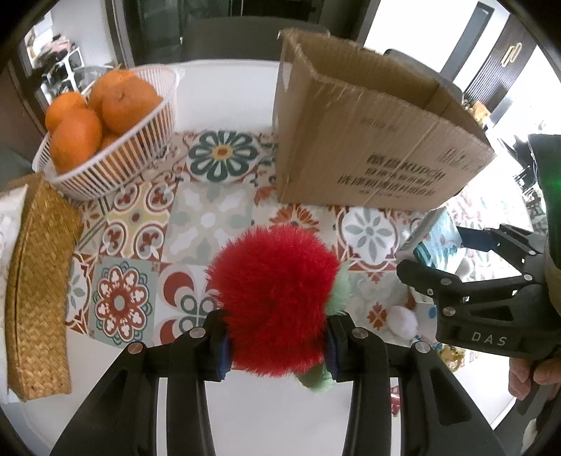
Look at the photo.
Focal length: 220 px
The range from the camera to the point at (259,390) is 169mm.
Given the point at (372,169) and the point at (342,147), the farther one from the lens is the point at (372,169).
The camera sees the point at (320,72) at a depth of 203mm.
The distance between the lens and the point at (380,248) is 240mm.
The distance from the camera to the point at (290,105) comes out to 147mm.
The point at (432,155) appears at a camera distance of 150mm.
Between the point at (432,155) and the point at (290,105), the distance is 134mm.
